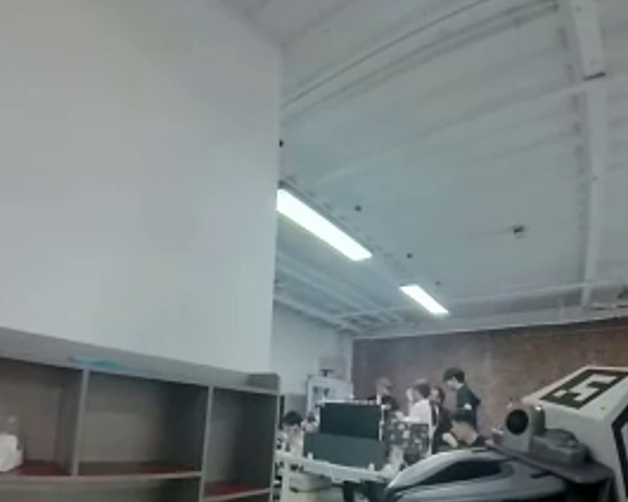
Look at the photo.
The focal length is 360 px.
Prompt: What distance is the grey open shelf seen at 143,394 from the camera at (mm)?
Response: The grey open shelf seen at 143,394 sits about 734 millimetres away.

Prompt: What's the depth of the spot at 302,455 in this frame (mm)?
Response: That's 2796 millimetres.

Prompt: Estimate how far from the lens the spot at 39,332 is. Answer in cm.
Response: 57.4 centimetres.

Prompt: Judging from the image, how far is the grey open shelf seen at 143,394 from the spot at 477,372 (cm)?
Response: They're about 536.4 centimetres apart.

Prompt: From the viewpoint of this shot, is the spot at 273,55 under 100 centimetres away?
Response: No

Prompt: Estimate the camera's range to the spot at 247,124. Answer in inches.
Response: 52.7 inches or so.

